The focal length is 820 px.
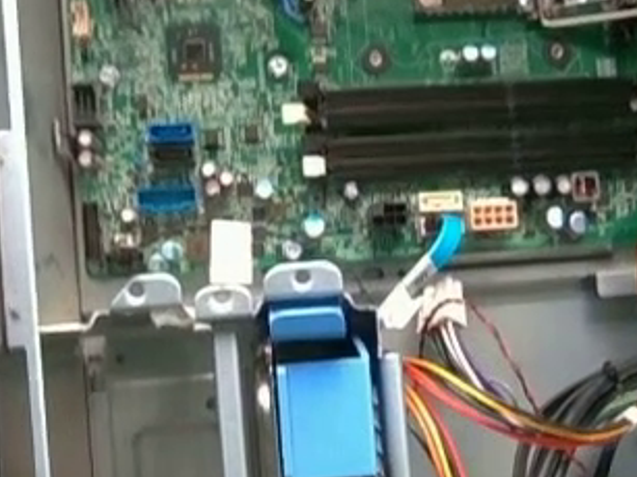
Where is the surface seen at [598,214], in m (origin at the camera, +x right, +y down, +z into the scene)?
(0.115, -0.010, 0.335)

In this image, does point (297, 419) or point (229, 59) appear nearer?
point (297, 419)

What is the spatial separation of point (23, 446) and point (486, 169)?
8.54 inches

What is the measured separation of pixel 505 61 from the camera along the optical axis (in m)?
0.339

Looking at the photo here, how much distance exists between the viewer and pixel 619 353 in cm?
34.1

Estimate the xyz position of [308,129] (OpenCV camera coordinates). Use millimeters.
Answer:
(-4, -41, 319)

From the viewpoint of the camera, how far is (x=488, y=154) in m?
0.329

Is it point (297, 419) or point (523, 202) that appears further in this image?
point (523, 202)

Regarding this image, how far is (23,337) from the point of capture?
16.9 cm

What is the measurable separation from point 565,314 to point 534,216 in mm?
45

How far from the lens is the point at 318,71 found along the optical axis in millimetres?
333

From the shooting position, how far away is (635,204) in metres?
0.337

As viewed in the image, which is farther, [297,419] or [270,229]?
[270,229]

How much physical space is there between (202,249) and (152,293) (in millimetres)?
143

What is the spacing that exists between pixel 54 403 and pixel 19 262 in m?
0.124

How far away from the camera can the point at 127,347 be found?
332mm

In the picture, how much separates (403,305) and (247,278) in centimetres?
5.9

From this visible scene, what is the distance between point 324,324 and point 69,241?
16.4 centimetres

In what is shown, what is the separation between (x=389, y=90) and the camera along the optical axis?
0.330 metres

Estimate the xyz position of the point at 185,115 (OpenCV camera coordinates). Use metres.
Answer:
(-0.052, -0.048, 0.329)

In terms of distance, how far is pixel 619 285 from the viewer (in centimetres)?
33.6
